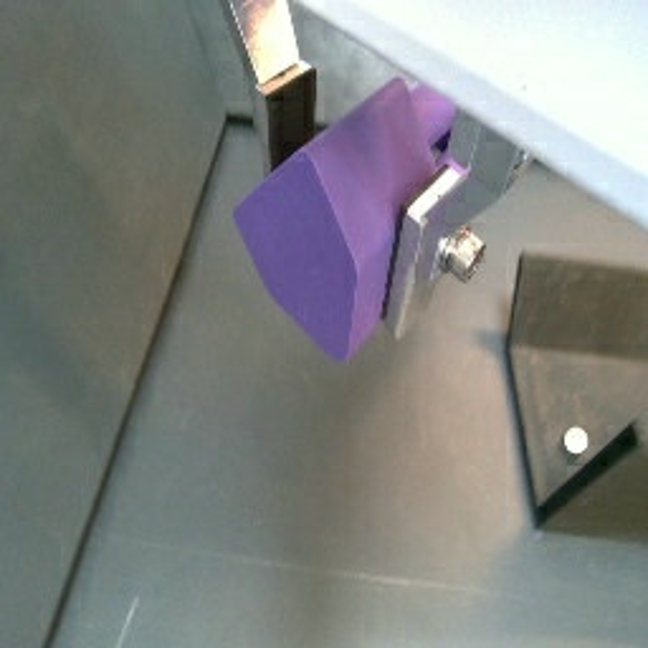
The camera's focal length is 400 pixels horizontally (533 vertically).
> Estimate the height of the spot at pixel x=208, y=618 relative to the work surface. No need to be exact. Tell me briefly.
Its height is 0 centimeters.
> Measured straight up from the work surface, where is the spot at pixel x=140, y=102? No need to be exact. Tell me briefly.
Its height is 5 centimeters.
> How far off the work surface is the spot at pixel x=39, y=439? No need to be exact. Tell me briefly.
Its height is 3 centimeters.
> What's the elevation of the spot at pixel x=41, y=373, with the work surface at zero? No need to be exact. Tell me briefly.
Its height is 4 centimeters.
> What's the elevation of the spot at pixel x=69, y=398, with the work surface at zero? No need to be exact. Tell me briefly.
It's 3 centimeters up.
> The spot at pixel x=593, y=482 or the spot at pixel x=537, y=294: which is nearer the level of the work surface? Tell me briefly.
The spot at pixel x=537, y=294 is lower.
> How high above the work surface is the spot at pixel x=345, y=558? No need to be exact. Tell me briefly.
Its height is 0 centimeters.
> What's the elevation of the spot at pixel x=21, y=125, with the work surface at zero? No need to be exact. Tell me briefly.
Its height is 8 centimeters.
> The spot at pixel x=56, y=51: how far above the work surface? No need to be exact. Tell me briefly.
It's 8 centimeters up.
